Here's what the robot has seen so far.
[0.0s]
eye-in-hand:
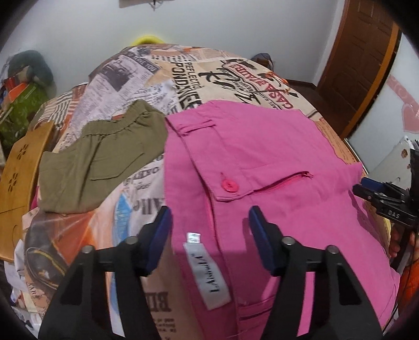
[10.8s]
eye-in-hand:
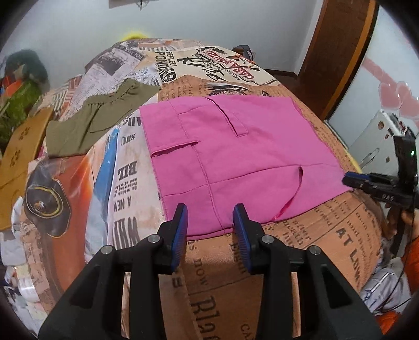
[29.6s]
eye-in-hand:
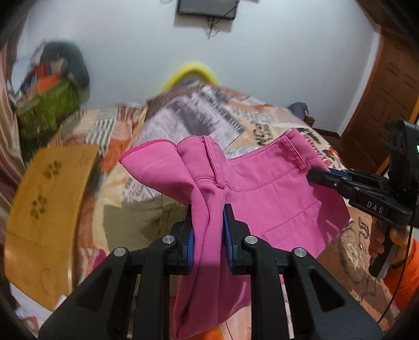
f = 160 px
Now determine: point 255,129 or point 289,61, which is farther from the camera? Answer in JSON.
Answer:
{"answer": "point 289,61"}
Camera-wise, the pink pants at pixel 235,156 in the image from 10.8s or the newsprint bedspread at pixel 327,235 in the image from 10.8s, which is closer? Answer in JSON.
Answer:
{"answer": "newsprint bedspread"}
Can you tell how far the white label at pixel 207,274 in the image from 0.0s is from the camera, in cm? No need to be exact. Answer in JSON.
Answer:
{"answer_cm": 10}
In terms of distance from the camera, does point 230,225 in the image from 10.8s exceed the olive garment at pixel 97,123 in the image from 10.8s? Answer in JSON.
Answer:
{"answer": false}
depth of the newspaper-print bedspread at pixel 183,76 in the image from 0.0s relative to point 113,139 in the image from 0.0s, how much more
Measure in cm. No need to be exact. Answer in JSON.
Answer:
{"answer_cm": 13}
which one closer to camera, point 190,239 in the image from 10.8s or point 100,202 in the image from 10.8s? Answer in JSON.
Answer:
{"answer": "point 190,239 in the image from 10.8s"}
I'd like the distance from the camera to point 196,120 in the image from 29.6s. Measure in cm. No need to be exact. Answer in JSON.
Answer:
{"answer_cm": 42}
